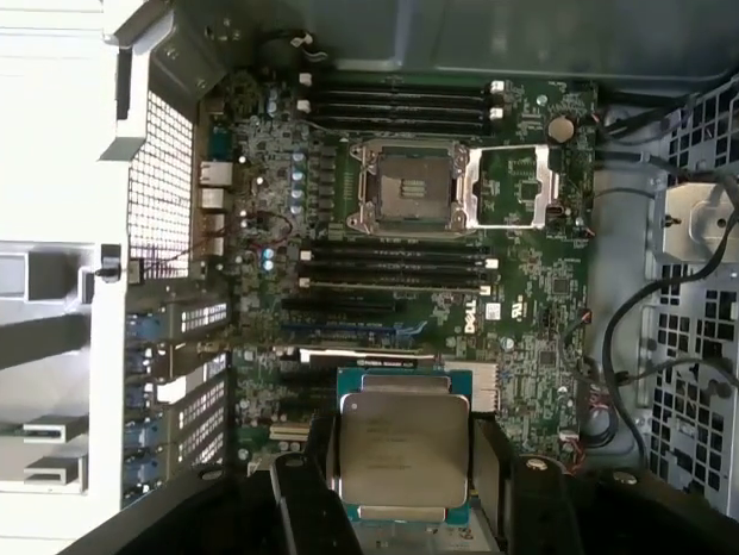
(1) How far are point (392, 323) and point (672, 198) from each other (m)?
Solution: 0.210 metres.
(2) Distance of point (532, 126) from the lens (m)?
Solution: 0.375 metres.
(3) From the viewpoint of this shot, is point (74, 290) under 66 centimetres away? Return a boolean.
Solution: True
